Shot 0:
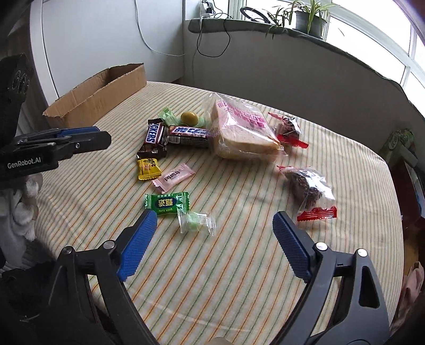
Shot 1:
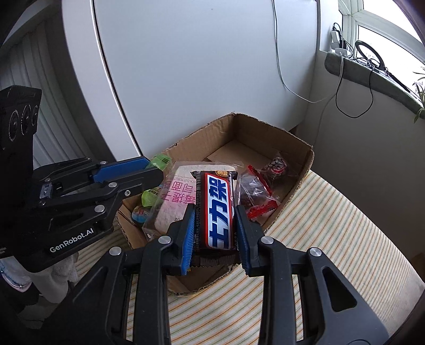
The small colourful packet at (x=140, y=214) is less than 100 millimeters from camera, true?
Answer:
no
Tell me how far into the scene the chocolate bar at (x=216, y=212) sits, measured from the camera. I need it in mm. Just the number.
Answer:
104
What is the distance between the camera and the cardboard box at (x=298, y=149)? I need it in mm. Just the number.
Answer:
230
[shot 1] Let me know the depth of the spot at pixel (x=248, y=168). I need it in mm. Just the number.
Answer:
234
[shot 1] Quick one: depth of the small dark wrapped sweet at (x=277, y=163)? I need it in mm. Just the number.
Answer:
224
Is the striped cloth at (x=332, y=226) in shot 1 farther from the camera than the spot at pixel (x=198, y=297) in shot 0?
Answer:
yes
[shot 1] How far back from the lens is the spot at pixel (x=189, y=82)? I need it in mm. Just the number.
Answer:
228
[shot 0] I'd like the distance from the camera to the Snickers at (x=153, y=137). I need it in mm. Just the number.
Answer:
208
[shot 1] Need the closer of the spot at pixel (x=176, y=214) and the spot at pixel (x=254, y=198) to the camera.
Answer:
spot at pixel (x=176, y=214)
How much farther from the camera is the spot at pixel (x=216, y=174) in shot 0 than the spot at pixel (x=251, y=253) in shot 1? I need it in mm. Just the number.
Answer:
124
